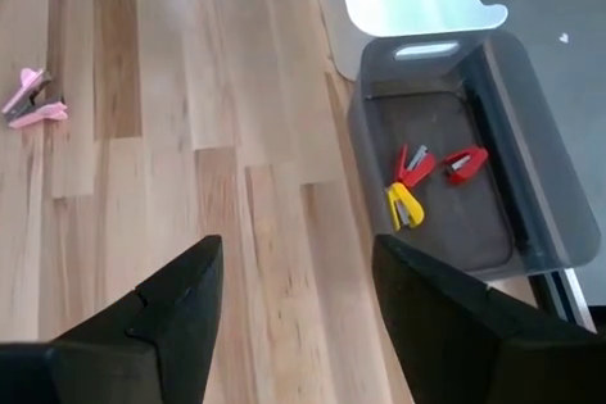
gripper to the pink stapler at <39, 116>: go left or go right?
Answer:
left
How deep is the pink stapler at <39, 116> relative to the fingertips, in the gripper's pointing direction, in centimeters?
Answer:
27
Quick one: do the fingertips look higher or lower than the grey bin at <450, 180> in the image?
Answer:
lower
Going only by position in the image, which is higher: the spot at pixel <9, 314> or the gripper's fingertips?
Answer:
the gripper's fingertips
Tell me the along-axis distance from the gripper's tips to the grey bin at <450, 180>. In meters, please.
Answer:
0.25
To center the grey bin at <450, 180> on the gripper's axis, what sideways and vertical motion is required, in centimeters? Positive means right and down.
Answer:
(+16, +8)
